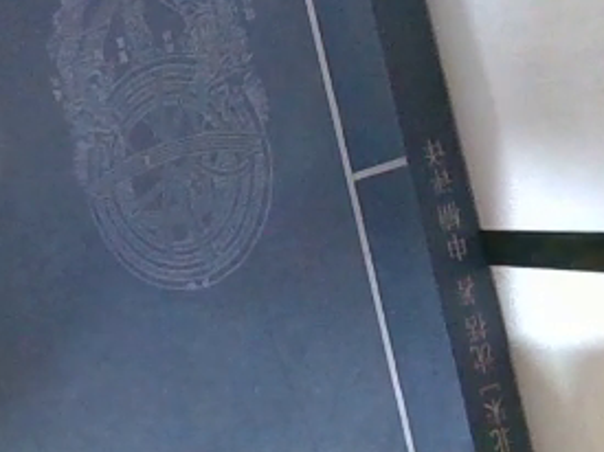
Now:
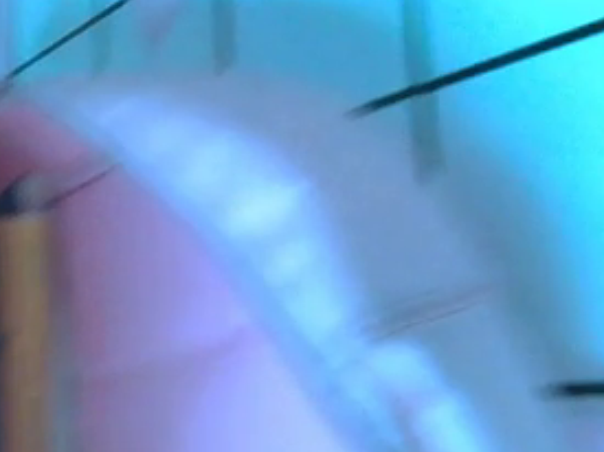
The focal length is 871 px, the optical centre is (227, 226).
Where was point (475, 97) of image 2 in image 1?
hidden
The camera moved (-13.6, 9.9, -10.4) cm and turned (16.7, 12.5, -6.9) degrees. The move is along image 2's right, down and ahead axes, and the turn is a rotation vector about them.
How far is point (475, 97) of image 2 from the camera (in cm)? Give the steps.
In image 1: hidden, so can't triangulate
Depth ≈ 27.3 cm
